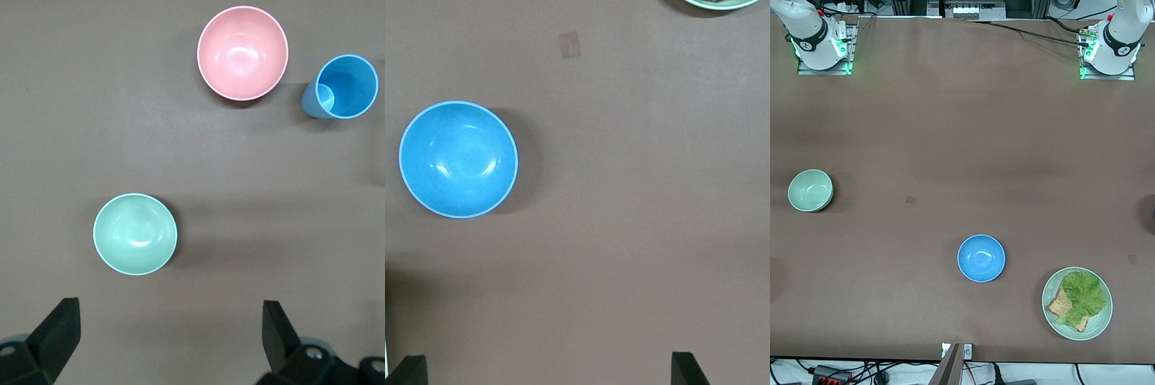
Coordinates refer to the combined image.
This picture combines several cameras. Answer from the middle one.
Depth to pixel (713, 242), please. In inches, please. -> 22.1 inches.
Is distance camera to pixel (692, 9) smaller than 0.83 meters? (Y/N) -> Y.
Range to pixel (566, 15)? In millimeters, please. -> 508 millimeters.
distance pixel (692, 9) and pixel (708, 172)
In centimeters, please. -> 20.5 centimeters.
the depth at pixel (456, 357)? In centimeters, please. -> 56.5 centimeters.
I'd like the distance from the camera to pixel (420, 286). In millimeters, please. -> 547 millimeters.
